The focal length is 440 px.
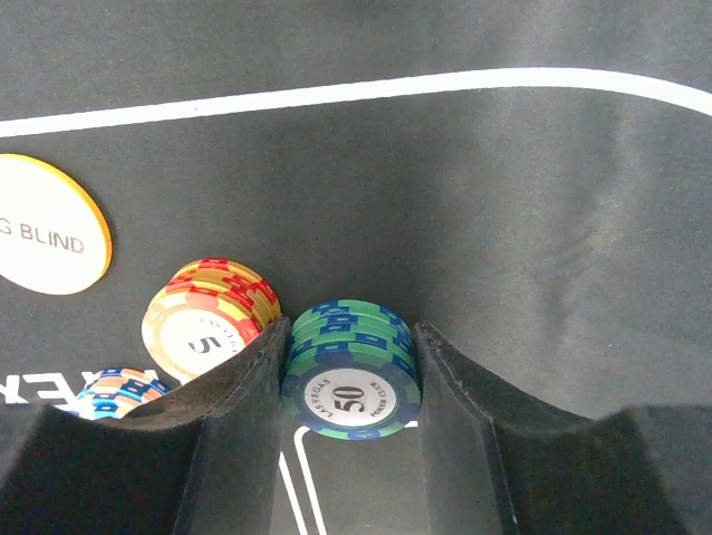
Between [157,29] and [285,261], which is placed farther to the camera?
[285,261]

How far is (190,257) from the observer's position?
0.469 ft

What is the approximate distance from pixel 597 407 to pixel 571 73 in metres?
0.12

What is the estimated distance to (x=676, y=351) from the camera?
0.15 m

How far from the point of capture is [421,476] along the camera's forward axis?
192mm

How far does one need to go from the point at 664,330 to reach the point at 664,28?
9.3cm

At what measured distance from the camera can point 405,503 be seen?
20.3cm

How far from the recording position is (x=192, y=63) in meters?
0.11

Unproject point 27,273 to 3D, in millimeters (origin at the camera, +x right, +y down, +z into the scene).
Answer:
(-112, 2, 147)

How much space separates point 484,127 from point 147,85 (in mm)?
91

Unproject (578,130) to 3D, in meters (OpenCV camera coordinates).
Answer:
(0.059, -0.036, 0.115)

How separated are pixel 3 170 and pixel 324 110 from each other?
98mm

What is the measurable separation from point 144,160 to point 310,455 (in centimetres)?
13.6

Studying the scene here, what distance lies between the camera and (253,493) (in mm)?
91

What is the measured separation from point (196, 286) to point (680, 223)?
14.3 centimetres

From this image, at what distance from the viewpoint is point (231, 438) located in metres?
0.07

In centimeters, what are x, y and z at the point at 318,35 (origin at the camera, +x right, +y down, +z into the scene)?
(-0.9, -5.7, 10.8)

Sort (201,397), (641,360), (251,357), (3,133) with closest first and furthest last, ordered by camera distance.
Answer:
(201,397) < (251,357) < (3,133) < (641,360)

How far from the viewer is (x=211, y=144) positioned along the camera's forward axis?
0.406 ft

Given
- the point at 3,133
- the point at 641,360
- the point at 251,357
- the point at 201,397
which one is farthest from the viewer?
the point at 641,360

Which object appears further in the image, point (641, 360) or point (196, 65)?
point (641, 360)

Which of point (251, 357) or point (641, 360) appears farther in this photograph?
point (641, 360)

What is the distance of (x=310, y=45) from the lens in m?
0.11
